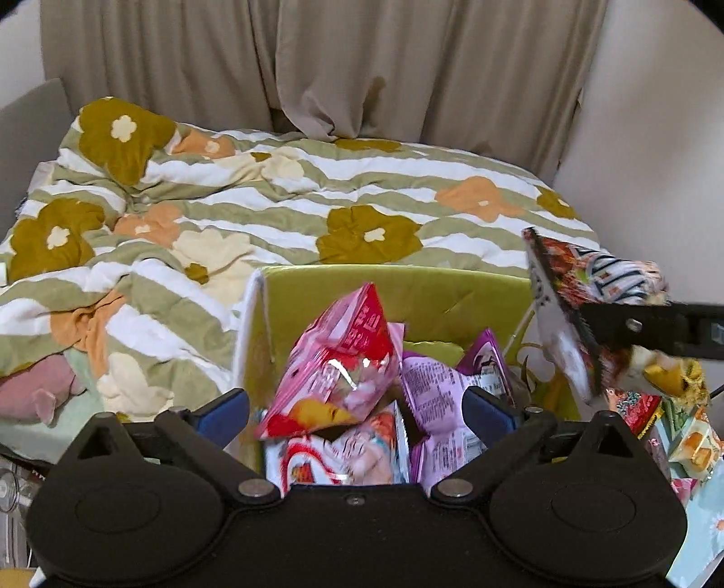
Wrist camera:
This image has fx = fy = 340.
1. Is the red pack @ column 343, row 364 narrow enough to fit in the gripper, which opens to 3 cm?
nope
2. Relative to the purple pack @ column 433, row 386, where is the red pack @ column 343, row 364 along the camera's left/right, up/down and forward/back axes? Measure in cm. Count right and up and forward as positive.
(-6.5, +2.4, -4.4)
